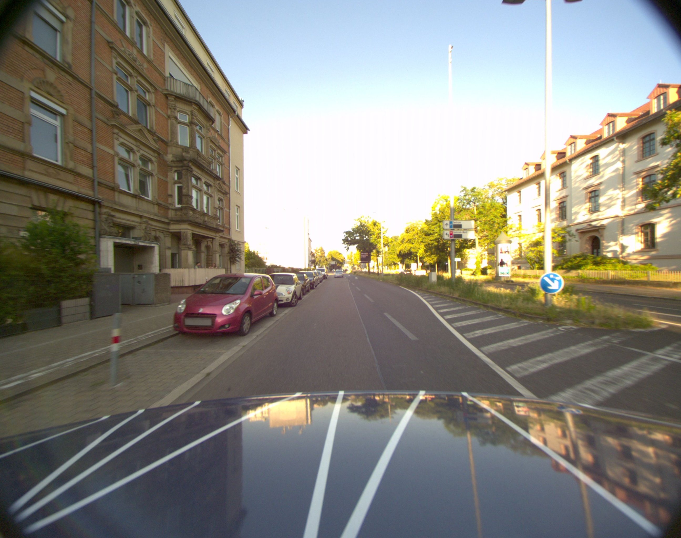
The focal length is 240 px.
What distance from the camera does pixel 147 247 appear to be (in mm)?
11971

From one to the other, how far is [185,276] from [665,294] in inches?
1043

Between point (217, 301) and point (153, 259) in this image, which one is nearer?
point (217, 301)

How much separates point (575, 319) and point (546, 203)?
33654 millimetres

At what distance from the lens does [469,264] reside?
52.4 meters

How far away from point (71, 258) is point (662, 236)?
3583 centimetres

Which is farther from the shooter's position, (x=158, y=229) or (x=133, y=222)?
(x=158, y=229)

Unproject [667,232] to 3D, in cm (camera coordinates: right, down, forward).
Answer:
(2616, -315, 1923)

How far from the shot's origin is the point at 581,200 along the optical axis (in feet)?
84.1

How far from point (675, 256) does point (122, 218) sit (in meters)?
37.2

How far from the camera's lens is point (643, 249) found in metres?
20.9

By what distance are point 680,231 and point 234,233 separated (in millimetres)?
36220

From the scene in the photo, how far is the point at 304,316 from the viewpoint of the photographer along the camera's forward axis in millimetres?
8609

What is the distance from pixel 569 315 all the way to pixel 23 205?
16.6m

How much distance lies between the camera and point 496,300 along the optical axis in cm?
877

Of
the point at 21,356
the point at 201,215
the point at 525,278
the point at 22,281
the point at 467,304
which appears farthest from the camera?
the point at 525,278

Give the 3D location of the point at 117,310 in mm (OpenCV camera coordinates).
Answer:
(-7136, 1240, 7600)

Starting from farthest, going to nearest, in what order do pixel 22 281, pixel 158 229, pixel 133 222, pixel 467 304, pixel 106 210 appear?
pixel 158 229 > pixel 133 222 > pixel 106 210 > pixel 467 304 > pixel 22 281

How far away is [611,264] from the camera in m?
19.7

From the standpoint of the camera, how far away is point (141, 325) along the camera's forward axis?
22.4 feet

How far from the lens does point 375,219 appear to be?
119 ft

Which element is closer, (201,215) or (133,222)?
(133,222)

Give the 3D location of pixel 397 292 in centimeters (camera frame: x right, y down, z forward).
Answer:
(355, 135, 1539)
